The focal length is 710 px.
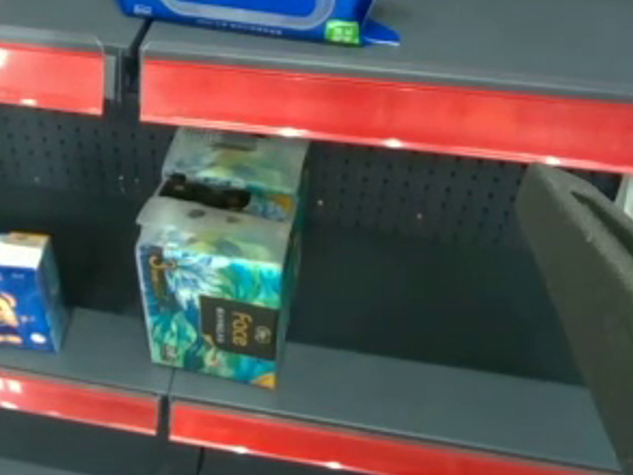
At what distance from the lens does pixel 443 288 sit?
864 mm

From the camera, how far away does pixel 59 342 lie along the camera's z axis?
0.719 meters

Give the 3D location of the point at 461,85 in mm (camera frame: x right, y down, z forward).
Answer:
(83, -88, 430)

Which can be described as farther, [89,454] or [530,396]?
[89,454]

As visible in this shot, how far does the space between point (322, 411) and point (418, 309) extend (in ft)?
0.594

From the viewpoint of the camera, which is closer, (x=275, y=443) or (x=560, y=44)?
(x=560, y=44)

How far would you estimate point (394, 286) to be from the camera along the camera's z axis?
855 millimetres

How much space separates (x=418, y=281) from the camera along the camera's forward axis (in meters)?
0.864

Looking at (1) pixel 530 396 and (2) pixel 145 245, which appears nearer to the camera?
(2) pixel 145 245

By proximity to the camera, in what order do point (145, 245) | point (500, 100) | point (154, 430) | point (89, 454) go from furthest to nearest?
point (89, 454), point (154, 430), point (145, 245), point (500, 100)

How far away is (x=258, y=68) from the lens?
1.409 ft

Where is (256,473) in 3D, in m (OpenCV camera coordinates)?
(-0.088, 0.344, 1.051)

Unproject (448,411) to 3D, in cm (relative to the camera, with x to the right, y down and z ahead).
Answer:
(12.9, 17.4, 74.9)

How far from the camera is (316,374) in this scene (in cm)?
75.6

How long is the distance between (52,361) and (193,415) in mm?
156

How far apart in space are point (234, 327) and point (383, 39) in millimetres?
315

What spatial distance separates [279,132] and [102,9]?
152 mm

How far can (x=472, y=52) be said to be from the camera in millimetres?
455

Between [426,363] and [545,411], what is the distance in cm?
12.0

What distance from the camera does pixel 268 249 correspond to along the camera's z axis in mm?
611

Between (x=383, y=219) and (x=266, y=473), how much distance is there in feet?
1.408

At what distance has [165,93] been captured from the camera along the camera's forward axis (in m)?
0.435

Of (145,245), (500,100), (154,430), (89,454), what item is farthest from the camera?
(89,454)
